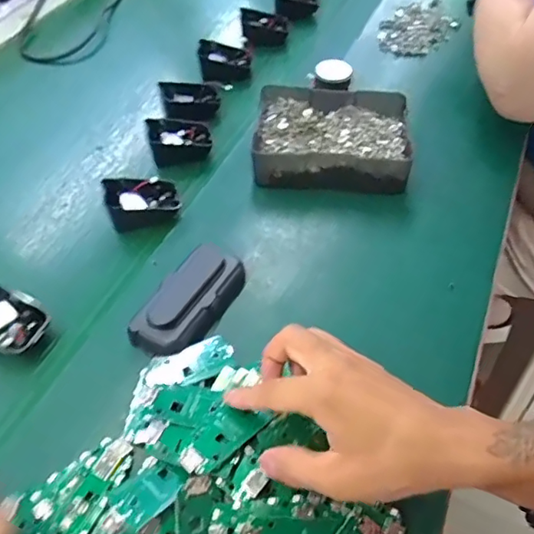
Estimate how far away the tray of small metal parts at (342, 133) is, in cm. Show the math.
Endpoints: (252, 137), (412, 145)
True size ≈ 17.0 cm
Apparent size = √((412 − 252)² + (145 − 137)²) = 160 px
Focal length ≈ 520 px
Depth = focal length × true size ÷ apparent size = 520 × 17.0 ÷ 160 = 55.2 cm
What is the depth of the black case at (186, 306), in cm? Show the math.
Endpoints: (229, 254), (147, 353)
True size ≈ 10.5 cm
Apparent size = √((229 − 147)² + (353 − 254)²) = 129 px
Depth = focal length × true size ÷ apparent size = 520 × 10.5 ÷ 129 = 42.3 cm
